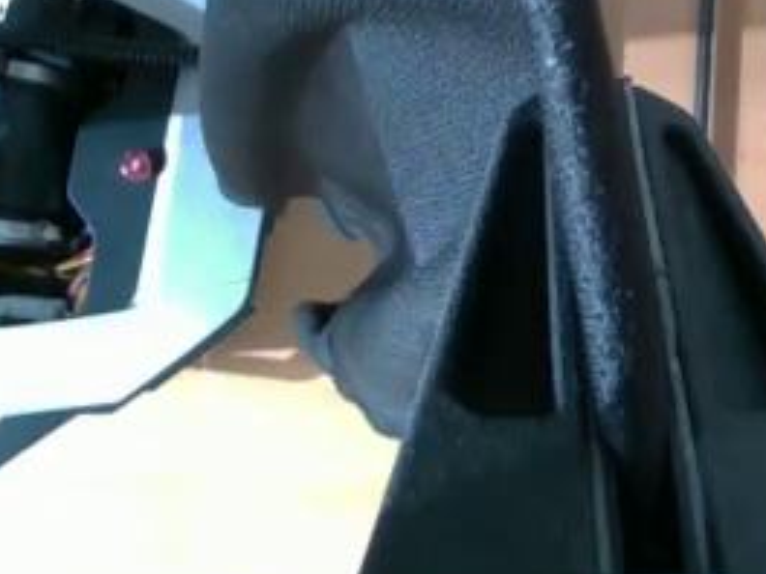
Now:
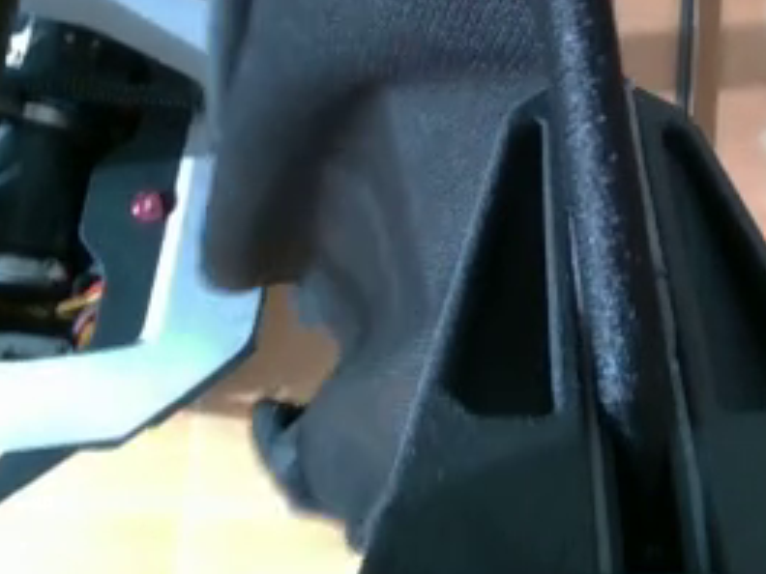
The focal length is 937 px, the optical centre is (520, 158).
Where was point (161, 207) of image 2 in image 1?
[150, 166]
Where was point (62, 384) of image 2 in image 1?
[56, 348]
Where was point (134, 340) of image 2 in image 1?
[127, 304]
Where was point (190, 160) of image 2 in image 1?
[178, 118]
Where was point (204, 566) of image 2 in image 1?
[217, 521]
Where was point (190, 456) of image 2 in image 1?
[201, 411]
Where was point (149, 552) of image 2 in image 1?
[162, 507]
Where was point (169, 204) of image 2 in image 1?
[159, 163]
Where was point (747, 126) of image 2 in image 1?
out of view
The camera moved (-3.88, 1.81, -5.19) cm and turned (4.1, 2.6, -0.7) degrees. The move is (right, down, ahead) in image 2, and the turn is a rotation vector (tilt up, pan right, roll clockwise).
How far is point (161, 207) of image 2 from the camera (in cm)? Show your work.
Same point in image 1: (150, 166)
Lens distortion: small
Without the rotation = (150, 166) rotated by (-4.1, -2.6, 0.7) degrees = (98, 229)
Shift in x = 98 - 161 = -63 px
Pixels from centre = 98 - 520 = -422 px
Depth = (focal length * move right - pixels from centre * move ahead) / shift = (937 * (-3.88) - (-422) * (-5.19)) / (-63) = (-3635.56 - 2190.18) / (-63) = -5825.74 / (-63) = 92.5 cm
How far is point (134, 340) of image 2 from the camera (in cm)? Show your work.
Same point in image 1: (127, 304)
Lens distortion: small
Without the rotation = (127, 304) rotated by (-4.1, -2.6, 0.7) degrees = (68, 372)
Shift in x = 68 - 134 = -66 px
Pixels from centre = 68 - 520 = -452 px
Depth = (focal length * move right - pixels from centre * move ahead) / shift = (937 * (-3.88) - (-452) * (-5.19)) / (-66) = (-3635.56 - 2345.88) / (-66) = -5981.44 / (-66) = 90.6 cm
